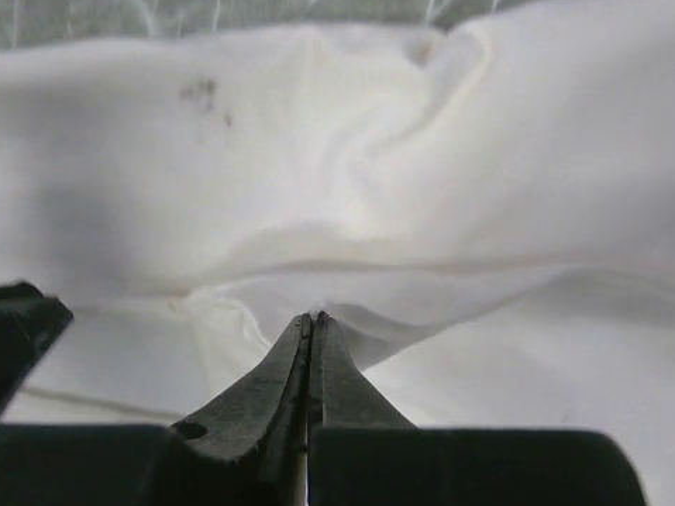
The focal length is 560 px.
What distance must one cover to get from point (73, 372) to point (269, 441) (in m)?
0.222

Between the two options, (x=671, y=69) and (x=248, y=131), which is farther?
(x=248, y=131)

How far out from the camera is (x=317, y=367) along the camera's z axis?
106 mm

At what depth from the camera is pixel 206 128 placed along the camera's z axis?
213mm

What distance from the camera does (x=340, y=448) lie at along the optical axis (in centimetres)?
3.3

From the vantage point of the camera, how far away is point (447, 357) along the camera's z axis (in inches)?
8.14

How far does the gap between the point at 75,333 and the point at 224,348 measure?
2.92 inches

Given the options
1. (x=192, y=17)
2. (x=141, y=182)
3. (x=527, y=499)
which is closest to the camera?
(x=527, y=499)

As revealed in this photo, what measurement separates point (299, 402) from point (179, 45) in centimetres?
16.3

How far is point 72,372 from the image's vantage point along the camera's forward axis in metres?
0.258

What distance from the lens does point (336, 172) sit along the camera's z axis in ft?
0.675

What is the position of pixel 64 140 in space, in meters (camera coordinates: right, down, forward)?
(-0.113, -0.047, 0.228)

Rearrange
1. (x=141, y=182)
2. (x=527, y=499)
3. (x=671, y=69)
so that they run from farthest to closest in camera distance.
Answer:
(x=141, y=182), (x=671, y=69), (x=527, y=499)

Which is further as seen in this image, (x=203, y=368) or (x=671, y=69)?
(x=203, y=368)

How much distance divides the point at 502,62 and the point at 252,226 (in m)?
0.108

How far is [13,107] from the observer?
23.0cm

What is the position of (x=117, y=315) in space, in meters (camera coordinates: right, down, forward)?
(-0.098, 0.028, 0.244)

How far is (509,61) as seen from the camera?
0.602 feet

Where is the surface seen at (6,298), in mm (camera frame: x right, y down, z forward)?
(-126, 17, 207)

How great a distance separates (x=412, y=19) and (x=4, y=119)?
0.569 ft

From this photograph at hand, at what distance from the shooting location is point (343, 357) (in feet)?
0.368

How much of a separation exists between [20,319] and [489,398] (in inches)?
6.65

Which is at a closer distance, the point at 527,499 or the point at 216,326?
the point at 527,499
